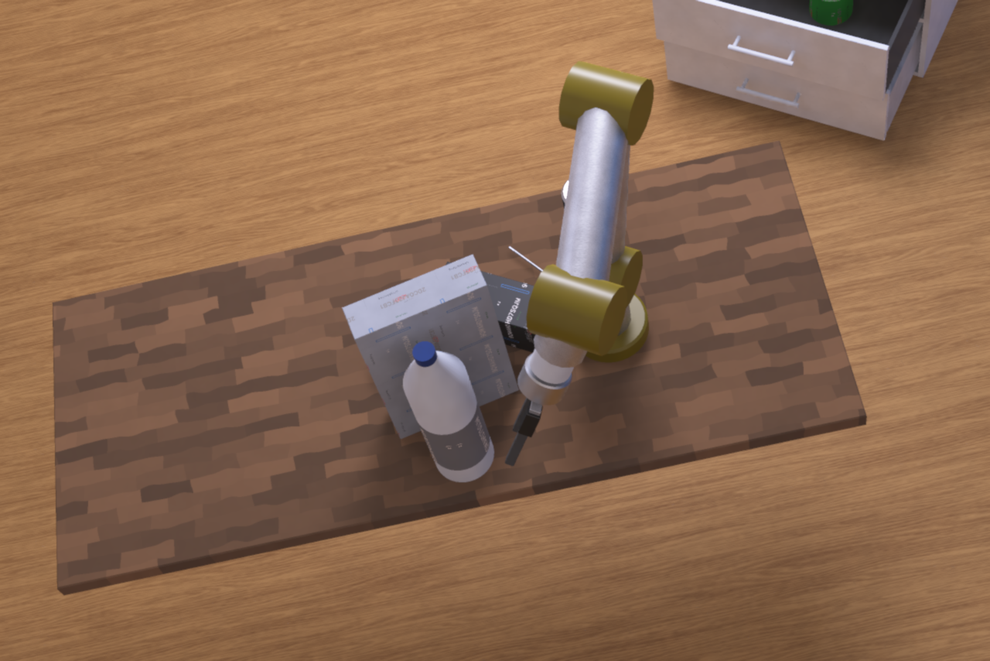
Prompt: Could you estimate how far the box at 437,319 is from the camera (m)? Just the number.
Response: 2.2

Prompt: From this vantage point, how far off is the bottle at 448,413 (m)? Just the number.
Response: 2.2

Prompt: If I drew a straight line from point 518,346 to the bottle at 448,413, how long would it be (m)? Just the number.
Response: 0.3

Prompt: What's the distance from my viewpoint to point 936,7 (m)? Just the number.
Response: 3.2

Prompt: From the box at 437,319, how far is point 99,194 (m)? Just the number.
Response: 1.6

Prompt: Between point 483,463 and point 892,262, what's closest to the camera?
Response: point 483,463

